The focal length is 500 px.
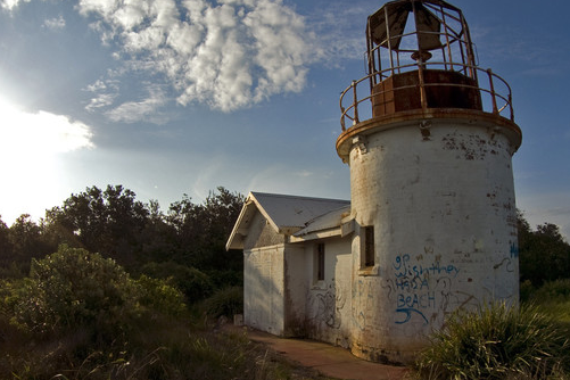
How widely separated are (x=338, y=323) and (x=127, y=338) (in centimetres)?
729

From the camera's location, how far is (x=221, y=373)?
19.8ft

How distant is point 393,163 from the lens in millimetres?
10592

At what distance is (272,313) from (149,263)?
10033 mm

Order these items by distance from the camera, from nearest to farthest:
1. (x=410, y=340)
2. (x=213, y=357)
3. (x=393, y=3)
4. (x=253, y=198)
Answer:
1. (x=213, y=357)
2. (x=410, y=340)
3. (x=393, y=3)
4. (x=253, y=198)

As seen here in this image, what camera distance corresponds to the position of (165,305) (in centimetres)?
1015

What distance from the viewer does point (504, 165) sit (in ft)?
35.6

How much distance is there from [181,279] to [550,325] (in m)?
17.0

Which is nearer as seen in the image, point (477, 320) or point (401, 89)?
point (477, 320)

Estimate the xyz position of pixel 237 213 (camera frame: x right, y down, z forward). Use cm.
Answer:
(-293, 144, 2992)

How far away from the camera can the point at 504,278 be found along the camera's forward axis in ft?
33.3

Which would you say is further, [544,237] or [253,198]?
[544,237]

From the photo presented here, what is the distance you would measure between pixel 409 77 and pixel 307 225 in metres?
5.72

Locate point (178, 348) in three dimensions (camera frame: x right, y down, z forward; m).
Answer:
(-1.48, 2.19, 6.71)

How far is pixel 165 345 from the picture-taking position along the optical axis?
6.80 m

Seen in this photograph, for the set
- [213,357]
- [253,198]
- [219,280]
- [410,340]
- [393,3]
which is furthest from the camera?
[219,280]

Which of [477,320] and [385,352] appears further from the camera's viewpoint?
[385,352]

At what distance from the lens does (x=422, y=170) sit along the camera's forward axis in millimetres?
10281

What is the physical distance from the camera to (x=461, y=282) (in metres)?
9.84

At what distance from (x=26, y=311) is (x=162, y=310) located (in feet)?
10.0

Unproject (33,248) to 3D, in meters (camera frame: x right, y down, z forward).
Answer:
(-12.48, 2.92, 23.86)

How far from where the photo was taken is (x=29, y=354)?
5.76 meters

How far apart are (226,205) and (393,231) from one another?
20.6 m
